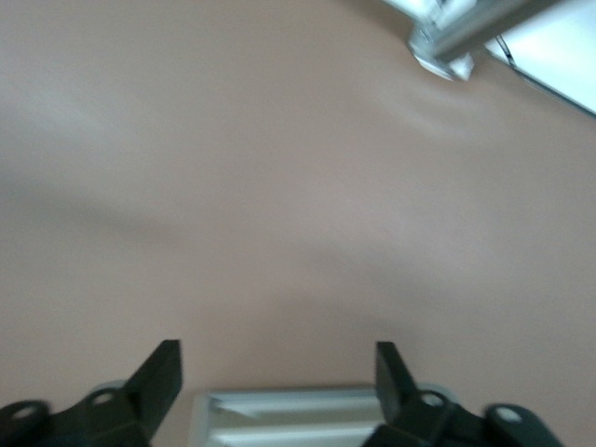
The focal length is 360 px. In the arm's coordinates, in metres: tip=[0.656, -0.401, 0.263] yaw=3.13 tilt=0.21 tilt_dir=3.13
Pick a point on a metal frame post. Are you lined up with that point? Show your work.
Metal frame post: pixel (447, 47)
Spot straight below the gripper: (246, 261)
Error right in the picture ≈ 0.228 m
Error up in the picture ≈ 0.240 m
Picture right, in the arm's axes = (cos(yaw), sin(yaw)) = (cos(3.13), sin(3.13)) = (-1.000, 0.012)
Picture up, in the arm's axes = (-sin(yaw), cos(yaw)) = (-0.012, -1.000)
Move = error right × picture right + error up × picture up = 0.228 × (-1.000, 0.012) + 0.240 × (-0.012, -1.000) = (-0.231, -0.237) m
Goal = tip + move = (0.656, -0.401) + (-0.231, -0.237) = (0.425, -0.638) m
Distance to move = √((-0.231)² + (-0.237)²) = 0.331 m
Lined up (within 0.02 m)? 0.331 ≥ 0.02, so no
